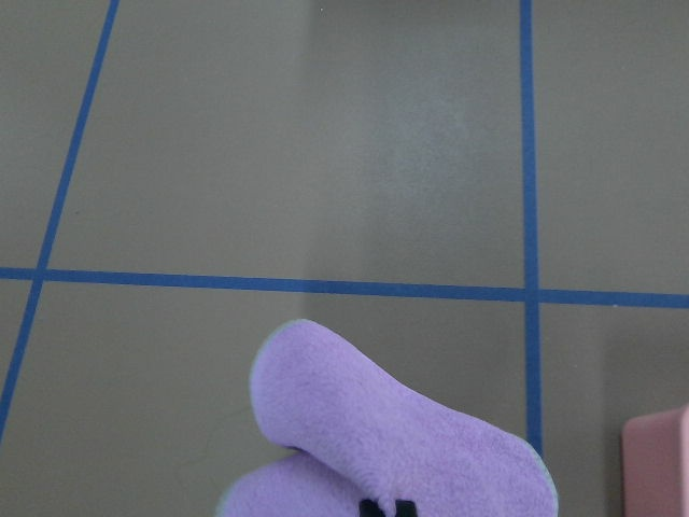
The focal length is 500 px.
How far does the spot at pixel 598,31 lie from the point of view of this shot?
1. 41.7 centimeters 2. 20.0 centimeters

1

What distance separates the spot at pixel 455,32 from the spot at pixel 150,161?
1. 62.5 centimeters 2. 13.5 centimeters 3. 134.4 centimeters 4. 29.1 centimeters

4

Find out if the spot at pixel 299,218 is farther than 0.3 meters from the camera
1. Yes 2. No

1

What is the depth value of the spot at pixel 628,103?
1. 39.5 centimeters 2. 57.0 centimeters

1

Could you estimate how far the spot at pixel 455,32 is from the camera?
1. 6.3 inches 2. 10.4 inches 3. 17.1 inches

3

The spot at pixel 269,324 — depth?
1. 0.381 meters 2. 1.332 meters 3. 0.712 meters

1

